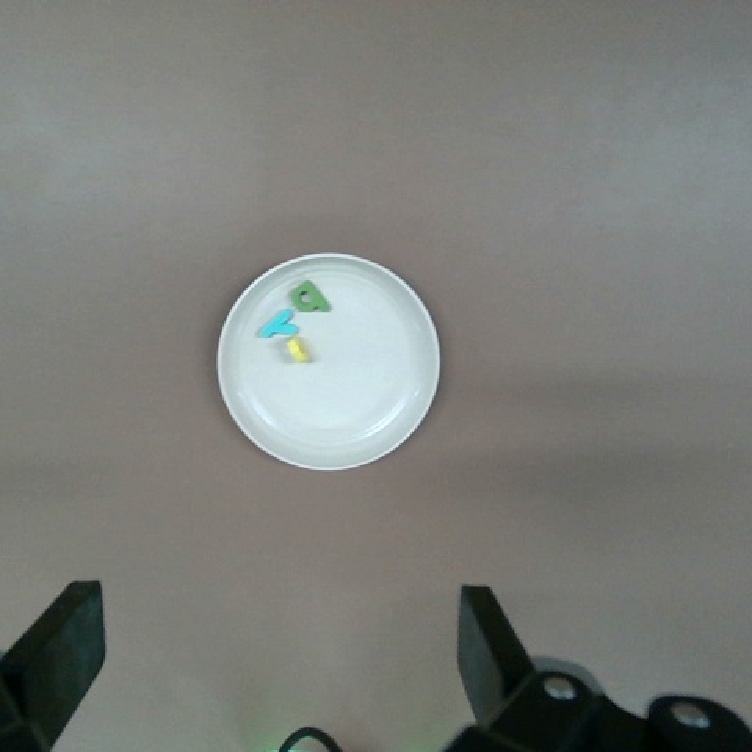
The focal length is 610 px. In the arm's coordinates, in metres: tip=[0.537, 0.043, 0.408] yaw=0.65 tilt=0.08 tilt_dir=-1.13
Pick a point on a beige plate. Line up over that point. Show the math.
Beige plate: at (354, 408)
Going straight down, the gripper lands at: (318, 357)
Gap right in the image ~ 0.034 m
Gap up in the image ~ -0.049 m
Image right, in the arm's axes = (cos(yaw), sin(yaw)) = (cos(0.65), sin(0.65)) = (0.796, 0.605)
Image up, in the arm's axes = (-sin(yaw), cos(yaw)) = (-0.605, 0.796)
Move = gap right * image right + gap up * image up = 0.034 * (0.796, 0.605) + (-0.049) * (-0.605, 0.796) = (0.057, -0.018) m
Target = tip + move = (0.537, 0.043) + (0.057, -0.018) = (0.594, 0.025) m
Distance to move = sqrt(0.057**2 + (-0.018)**2) = 0.060 m
Lined up before the move (within 0.02 m)? 0.060 >= 0.02, so no
